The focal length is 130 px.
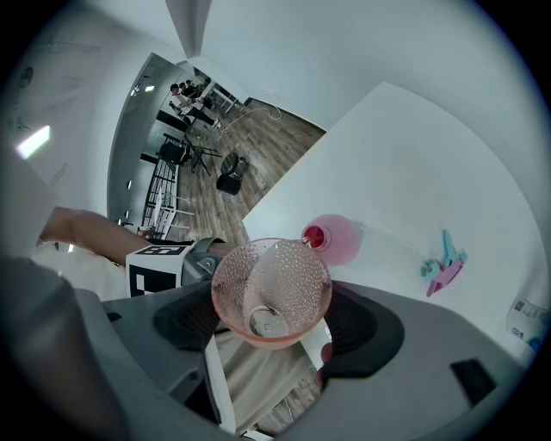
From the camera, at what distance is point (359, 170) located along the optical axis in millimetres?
236

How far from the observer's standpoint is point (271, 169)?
1509 mm

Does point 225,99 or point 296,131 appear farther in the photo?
point 225,99

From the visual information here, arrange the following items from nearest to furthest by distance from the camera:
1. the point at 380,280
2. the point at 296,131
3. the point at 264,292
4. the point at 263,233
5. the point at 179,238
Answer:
the point at 264,292, the point at 380,280, the point at 263,233, the point at 296,131, the point at 179,238

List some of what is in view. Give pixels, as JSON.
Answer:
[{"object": "clear pink dimpled cup", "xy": [271, 290]}, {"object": "pink container", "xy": [338, 238]}]

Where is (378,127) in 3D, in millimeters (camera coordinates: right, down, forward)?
(240, -205, 214)

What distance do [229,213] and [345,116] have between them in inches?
70.22

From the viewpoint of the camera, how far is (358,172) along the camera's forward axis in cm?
23.7

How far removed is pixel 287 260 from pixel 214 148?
11.167 feet

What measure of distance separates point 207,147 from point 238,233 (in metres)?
2.80

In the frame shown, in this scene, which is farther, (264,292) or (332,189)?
(332,189)

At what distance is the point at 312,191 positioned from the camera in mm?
297

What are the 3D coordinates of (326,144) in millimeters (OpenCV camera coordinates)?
(135, -185, 290)

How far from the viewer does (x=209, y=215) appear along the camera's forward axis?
218.4 centimetres

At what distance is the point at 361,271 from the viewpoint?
0.21 m

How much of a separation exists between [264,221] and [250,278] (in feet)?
0.94

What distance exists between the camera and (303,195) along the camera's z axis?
309 mm

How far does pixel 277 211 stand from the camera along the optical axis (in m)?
0.35
